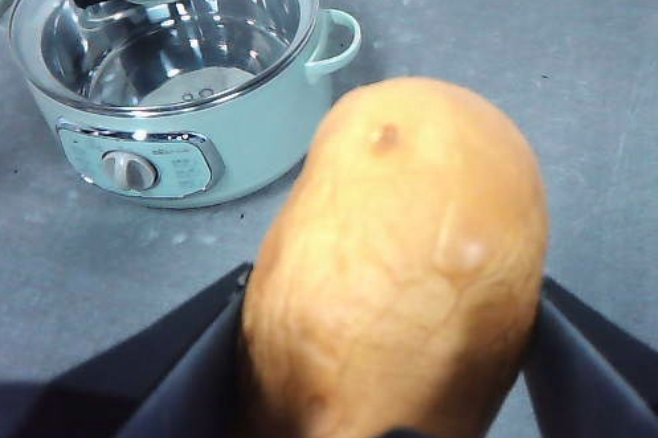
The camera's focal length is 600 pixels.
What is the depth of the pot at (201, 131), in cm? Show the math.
Physical span ≈ 22.7 cm
Edge pixels: (50, 126), (317, 0)
Span in pixels = √((317 − 50)² + (126 − 0)²) = 295 px
Depth = focal length × physical span ÷ span in pixels = 600 × 22.7 ÷ 295 = 46.2 cm
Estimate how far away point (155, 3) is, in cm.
45.8
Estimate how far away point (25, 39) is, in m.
0.47
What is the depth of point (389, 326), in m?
0.09
